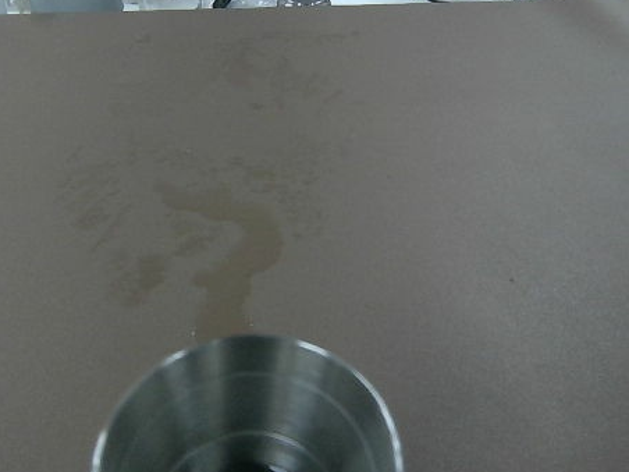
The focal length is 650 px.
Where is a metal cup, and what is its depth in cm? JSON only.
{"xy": [251, 433], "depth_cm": 20.3}
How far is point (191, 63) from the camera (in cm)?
44.3
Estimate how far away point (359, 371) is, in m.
0.26
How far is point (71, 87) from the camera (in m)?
0.41
